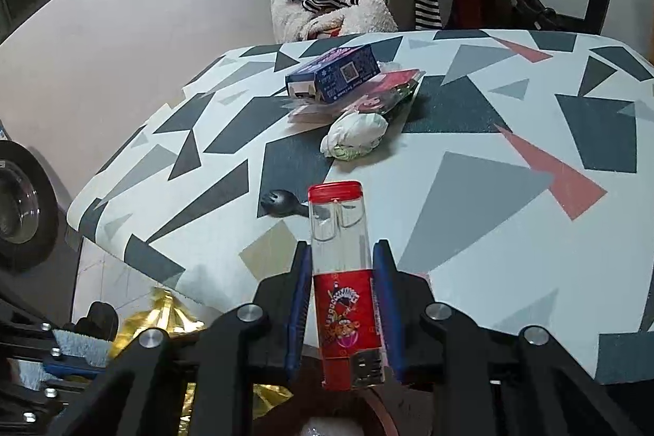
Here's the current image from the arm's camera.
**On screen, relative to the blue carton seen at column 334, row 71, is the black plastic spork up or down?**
Down.

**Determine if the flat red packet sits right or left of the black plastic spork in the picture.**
Right.

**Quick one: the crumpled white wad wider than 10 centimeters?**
Nope.

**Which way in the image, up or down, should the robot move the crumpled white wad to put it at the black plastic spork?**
Down.

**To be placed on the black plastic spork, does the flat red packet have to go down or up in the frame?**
Down.

